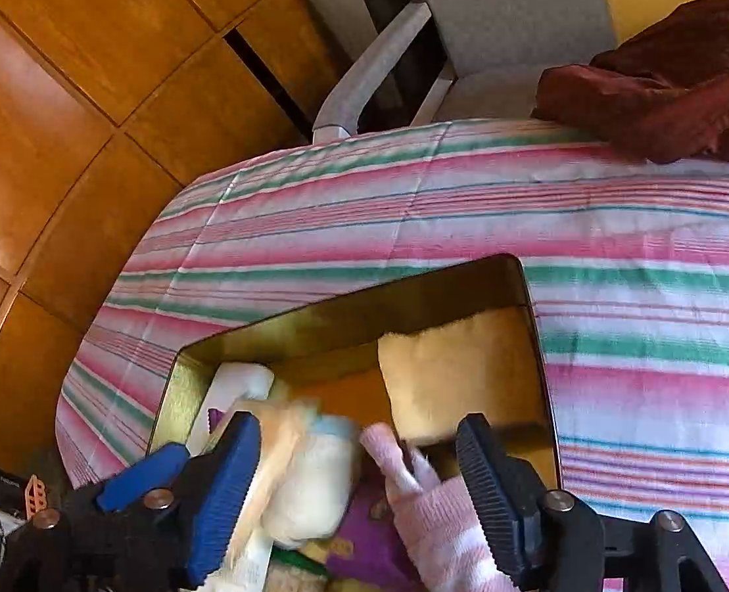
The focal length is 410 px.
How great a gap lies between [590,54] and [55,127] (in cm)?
106.8

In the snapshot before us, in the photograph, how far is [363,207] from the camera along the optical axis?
363 mm

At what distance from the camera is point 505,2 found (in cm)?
60.5

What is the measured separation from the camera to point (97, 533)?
0.061m

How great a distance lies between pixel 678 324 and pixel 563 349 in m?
0.071

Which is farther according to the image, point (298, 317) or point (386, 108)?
point (386, 108)

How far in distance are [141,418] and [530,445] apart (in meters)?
0.390

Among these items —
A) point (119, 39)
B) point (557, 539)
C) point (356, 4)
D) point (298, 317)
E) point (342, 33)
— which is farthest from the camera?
point (342, 33)

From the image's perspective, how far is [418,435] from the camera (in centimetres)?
17.1

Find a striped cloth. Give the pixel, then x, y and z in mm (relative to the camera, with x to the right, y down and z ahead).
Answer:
(687, 259), at (192, -24, 183)

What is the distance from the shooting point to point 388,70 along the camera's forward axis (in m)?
0.627

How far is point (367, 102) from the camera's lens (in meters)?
0.595

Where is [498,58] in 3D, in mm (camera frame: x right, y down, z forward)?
(284, -506, 715)

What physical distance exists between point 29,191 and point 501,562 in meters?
0.890

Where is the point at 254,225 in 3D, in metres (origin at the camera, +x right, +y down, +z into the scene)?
(-0.129, -0.083, 0.457)

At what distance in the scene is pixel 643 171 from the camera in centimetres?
22.6

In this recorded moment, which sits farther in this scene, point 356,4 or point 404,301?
point 356,4

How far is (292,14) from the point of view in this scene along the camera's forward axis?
1.010 m

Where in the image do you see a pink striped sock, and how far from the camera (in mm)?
(451, 543), 131 mm
